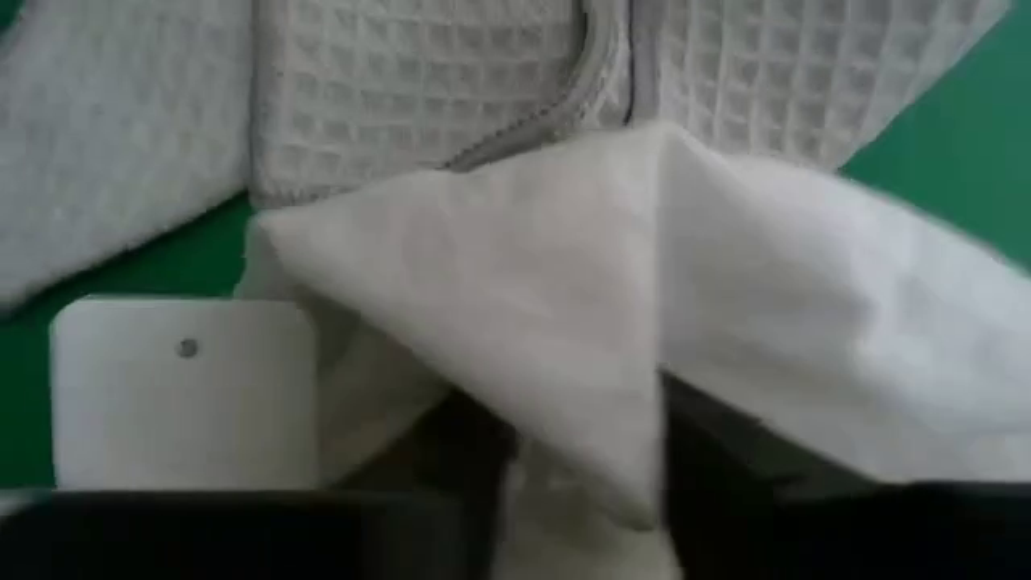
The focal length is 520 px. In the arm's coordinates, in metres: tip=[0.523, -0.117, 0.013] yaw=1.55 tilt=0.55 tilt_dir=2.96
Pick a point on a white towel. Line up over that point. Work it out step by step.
White towel: pixel (588, 348)
Going straight down, the gripper lands at: (572, 381)
Error right in the picture ≈ -0.003 m
Error up in the picture ≈ 0.004 m
Picture right, in the arm's axes = (cos(yaw), sin(yaw)) = (cos(1.55), sin(1.55)) = (0.021, 1.000)
Picture up, in the arm's axes = (-sin(yaw), cos(yaw)) = (-1.000, 0.021)
Move = error right × picture right + error up × picture up = -0.003 × (0.021, 1.000) + 0.004 × (-1.000, 0.021) = (-0.004, -0.003) m
Goal = tip + move = (0.523, -0.117) + (-0.004, -0.003) = (0.519, -0.120) m
Distance to move = √((-0.004)² + (-0.003)²) = 0.005 m
Already lined up (within 0.02 m)? 0.005 < 0.02, so yes
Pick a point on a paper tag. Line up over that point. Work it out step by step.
Paper tag: pixel (182, 387)
Going straight down, the gripper lands at: (572, 381)
Error right in the picture ≈ -0.066 m
Error up in the picture ≈ -0.001 m
Picture right, in the arm's axes = (cos(yaw), sin(yaw)) = (cos(1.55), sin(1.55)) = (0.021, 1.000)
Picture up, in the arm's axes = (-sin(yaw), cos(yaw)) = (-1.000, 0.021)
Move = error right × picture right + error up × picture up = -0.066 × (0.021, 1.000) + (-0.001) × (-1.000, 0.021) = (0.000, -0.066) m
Goal = tip + move = (0.523, -0.117) + (0.000, -0.066) = (0.523, -0.183) m
Distance to move = √(0.000² + (-0.066)²) = 0.066 m
Already lined up (within 0.02 m)? 0.066 ≥ 0.02, so no
